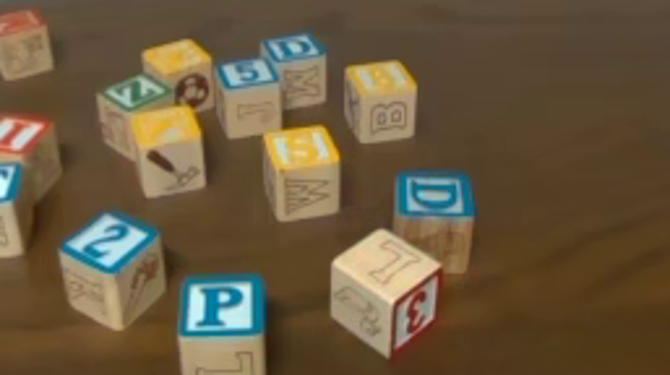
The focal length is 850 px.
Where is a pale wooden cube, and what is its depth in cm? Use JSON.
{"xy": [384, 274], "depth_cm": 31.0}
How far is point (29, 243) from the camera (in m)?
0.38
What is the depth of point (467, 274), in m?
0.35
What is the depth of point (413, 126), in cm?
43.7
